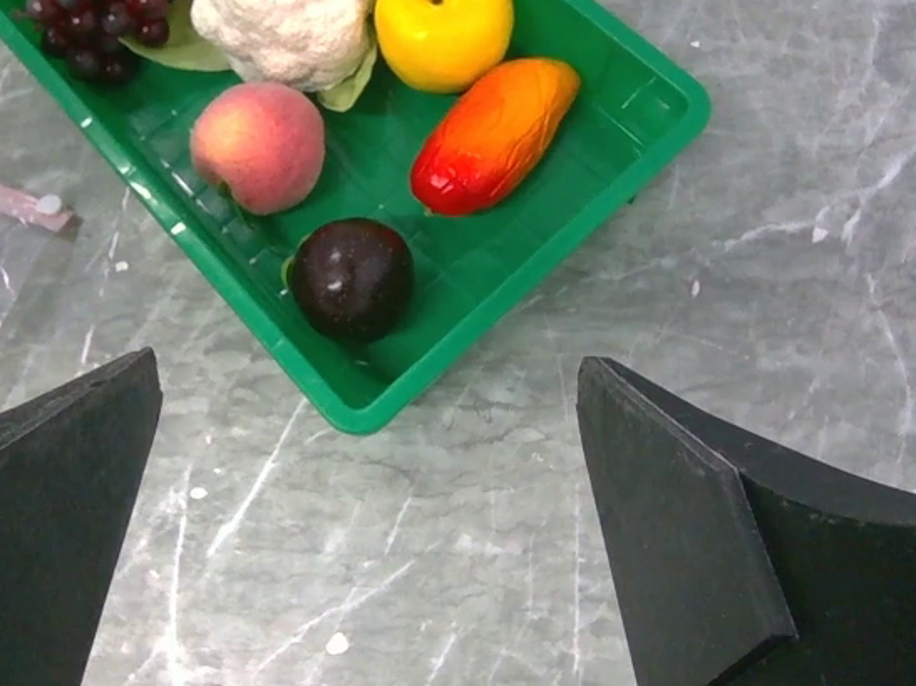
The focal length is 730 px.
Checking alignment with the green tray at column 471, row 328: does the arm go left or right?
right
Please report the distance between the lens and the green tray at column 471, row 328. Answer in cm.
33.9 cm
